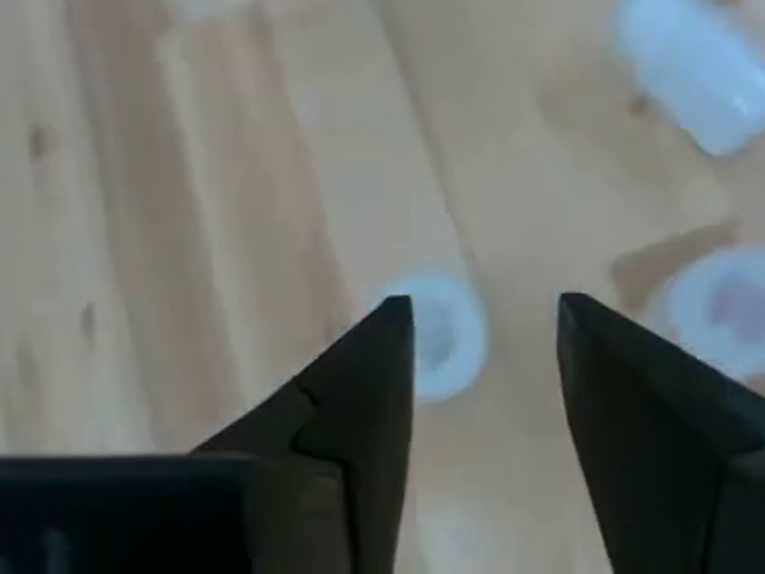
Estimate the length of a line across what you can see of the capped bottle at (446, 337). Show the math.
Physical size ≈ 3.0 cm
Edge pixels: (429, 273), (461, 390)
Size in the image = √((461 - 429)² + (390 - 273)²) = 121 px
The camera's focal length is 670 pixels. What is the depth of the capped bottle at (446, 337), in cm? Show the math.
Depth = focal length · physical size / size in the image = 670 · 3.0 / 121 = 16.6 cm
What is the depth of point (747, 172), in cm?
23.1
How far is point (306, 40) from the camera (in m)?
0.26
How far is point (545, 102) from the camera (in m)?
0.25
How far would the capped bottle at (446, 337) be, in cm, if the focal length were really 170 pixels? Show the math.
Depth = focal length · physical size / size in the image = 170 · 3.0 / 121 = 4.2 cm
